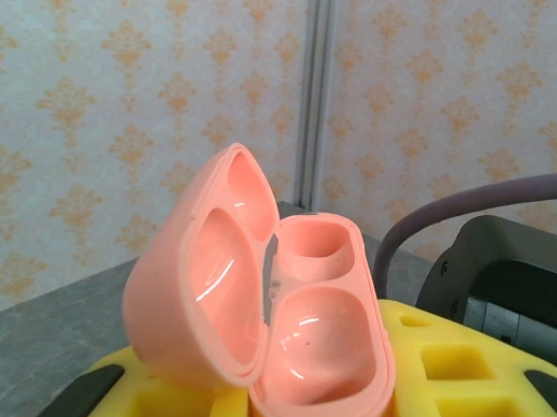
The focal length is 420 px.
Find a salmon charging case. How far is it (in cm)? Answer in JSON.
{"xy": [318, 363], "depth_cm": 6.7}
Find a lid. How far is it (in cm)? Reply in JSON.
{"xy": [191, 304], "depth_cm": 5.1}
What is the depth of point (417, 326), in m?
0.078
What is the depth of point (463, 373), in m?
0.069
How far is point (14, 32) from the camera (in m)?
0.405
